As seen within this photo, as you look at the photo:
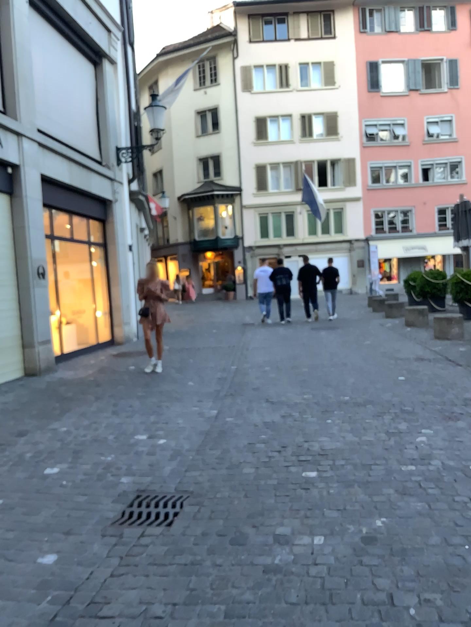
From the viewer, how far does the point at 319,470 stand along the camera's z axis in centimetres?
353

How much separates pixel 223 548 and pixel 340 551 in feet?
1.87

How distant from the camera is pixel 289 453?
391 centimetres

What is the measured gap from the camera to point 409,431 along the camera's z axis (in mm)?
4207

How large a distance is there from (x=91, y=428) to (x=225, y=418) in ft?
4.08

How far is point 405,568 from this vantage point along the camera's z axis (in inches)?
90.4

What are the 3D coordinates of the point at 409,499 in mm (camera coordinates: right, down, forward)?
(995, 1098, 2990)

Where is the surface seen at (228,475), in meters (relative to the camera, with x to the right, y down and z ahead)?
(-0.04, 1.15, 3.58)

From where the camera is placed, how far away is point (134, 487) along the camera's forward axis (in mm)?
3486

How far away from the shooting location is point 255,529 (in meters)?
2.76

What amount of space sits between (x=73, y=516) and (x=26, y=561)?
1.59 feet

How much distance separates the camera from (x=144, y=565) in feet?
8.18

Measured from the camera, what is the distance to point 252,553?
251 cm

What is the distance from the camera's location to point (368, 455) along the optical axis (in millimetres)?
3734

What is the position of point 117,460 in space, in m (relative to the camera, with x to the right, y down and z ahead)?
(-0.89, 1.17, 4.01)
